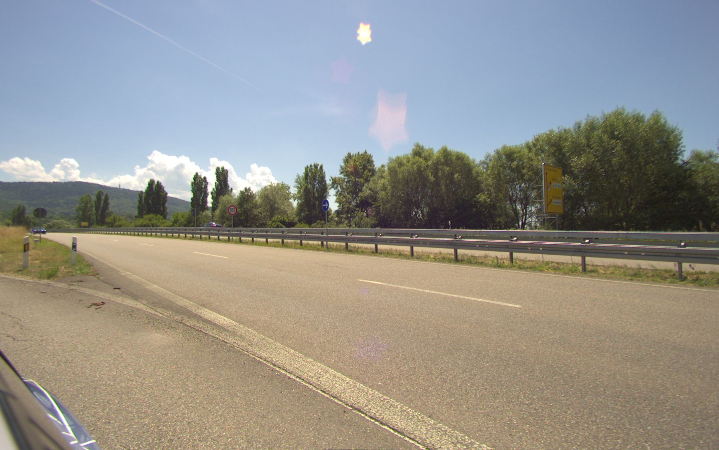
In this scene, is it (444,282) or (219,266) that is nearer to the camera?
(444,282)

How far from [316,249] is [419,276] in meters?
9.67

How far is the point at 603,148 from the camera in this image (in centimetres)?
2582

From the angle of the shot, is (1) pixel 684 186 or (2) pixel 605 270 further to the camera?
(1) pixel 684 186

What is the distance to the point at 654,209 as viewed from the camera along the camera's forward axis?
2468 cm

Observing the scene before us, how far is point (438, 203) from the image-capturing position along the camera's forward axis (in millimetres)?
40631

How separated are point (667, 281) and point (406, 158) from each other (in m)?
31.7

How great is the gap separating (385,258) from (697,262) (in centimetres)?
838

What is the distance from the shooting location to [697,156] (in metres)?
28.9

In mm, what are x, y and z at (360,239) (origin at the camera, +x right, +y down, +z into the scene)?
(295, 656, 16243)

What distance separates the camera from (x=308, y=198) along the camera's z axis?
198 feet

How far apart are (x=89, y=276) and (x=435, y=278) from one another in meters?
9.49

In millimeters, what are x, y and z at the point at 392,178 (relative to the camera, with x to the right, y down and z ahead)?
(3912, -4437, 37757)

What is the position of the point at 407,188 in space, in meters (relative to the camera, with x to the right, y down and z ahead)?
(5.71, -3.61, 39.67)

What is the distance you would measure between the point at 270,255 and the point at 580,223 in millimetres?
25226

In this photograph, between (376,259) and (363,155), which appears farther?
(363,155)

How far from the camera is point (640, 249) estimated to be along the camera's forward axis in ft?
29.0

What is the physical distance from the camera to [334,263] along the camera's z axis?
12425 millimetres

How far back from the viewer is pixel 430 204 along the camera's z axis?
39.0m

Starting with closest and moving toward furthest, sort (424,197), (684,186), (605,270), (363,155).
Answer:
1. (605,270)
2. (684,186)
3. (424,197)
4. (363,155)

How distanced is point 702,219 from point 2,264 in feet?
116

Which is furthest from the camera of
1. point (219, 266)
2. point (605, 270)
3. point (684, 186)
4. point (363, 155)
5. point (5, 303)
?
point (363, 155)

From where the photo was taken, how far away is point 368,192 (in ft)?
148
